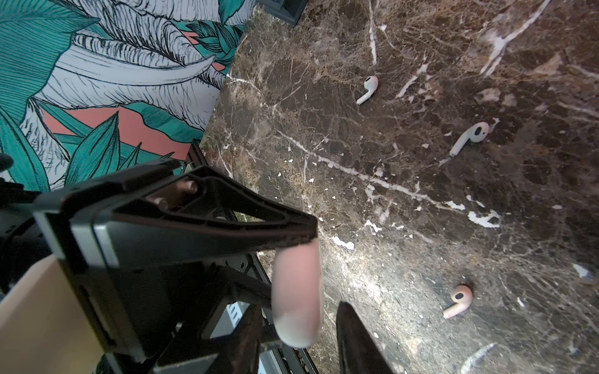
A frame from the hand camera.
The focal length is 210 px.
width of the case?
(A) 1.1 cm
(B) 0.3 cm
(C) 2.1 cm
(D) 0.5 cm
C
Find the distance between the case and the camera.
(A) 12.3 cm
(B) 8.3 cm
B
